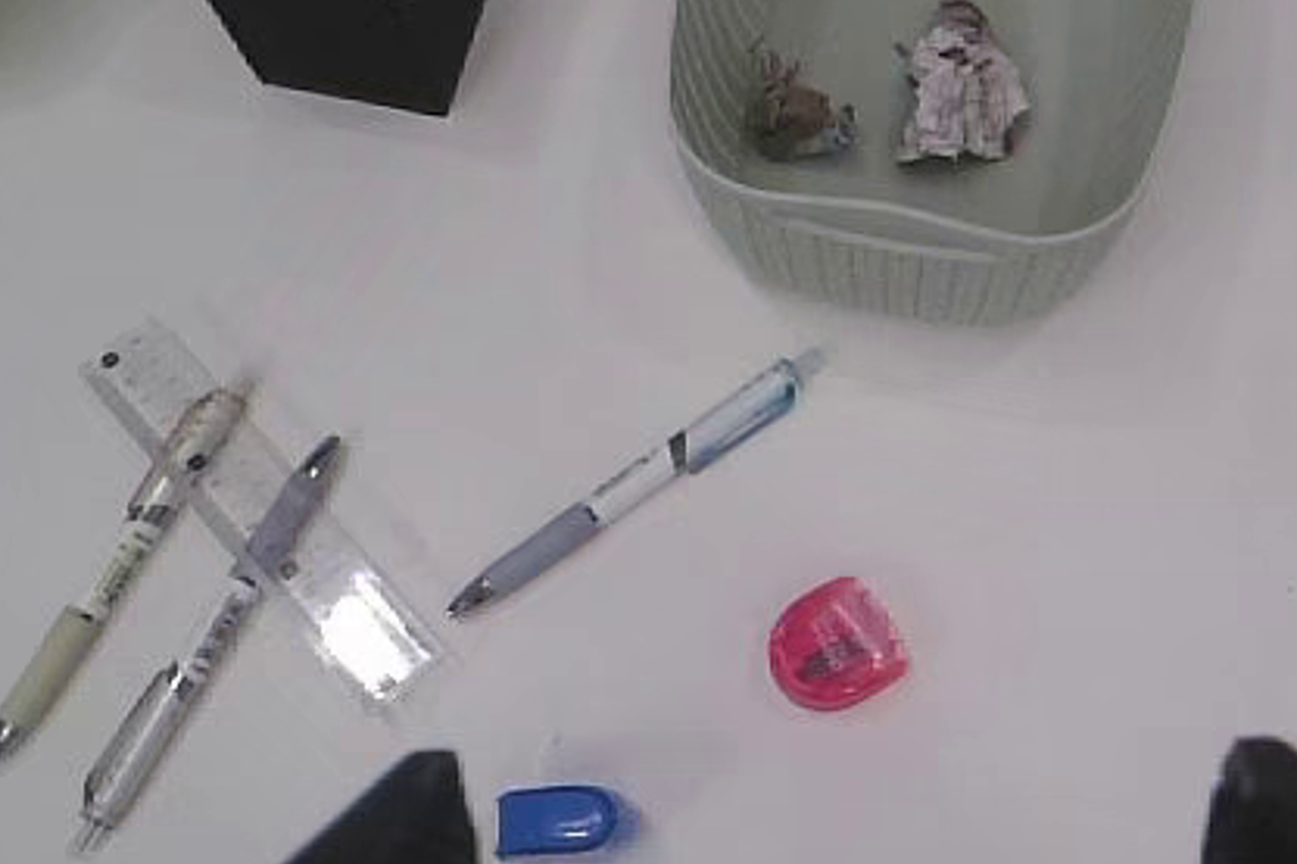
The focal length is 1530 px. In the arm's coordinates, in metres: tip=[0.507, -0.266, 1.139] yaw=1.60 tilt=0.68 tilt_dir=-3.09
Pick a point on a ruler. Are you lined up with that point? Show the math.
Ruler: pixel (356, 616)
Going straight down, the gripper lands at: (830, 840)
Gap right in the image ≈ -0.153 m
Gap up in the image ≈ 0.073 m
Image right, in the arm's axes = (cos(yaw), sin(yaw)) = (cos(1.60), sin(1.60)) = (-0.029, 1.000)
Image up, in the arm's axes = (-sin(yaw), cos(yaw)) = (-1.000, -0.029)
Move = gap right × image right + gap up × image up = -0.153 × (-0.029, 1.000) + 0.073 × (-1.000, -0.029) = (-0.069, -0.155) m
New position = tip + move = (0.507, -0.266) + (-0.069, -0.155) = (0.438, -0.421) m
Length of the move = √((-0.069)² + (-0.155)²) = 0.170 m
Lined up (within 0.02 m)? 0.170 ≥ 0.02, so no
